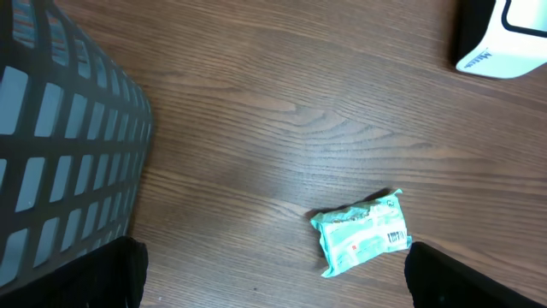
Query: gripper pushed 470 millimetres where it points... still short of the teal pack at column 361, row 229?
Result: Nope.
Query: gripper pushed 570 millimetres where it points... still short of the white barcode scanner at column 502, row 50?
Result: Nope.
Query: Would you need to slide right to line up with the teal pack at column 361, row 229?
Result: Yep.
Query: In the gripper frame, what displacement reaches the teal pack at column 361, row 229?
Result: In the end effector's own frame, reaching the teal pack at column 361, row 229 takes a move of 106 millimetres to the right, 155 millimetres down and 190 millimetres forward.
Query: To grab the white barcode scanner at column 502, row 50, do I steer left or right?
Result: My answer: right.
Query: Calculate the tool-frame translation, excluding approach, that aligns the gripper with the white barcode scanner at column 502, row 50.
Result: It's 256 millimetres to the right and 42 millimetres up in the gripper's frame.
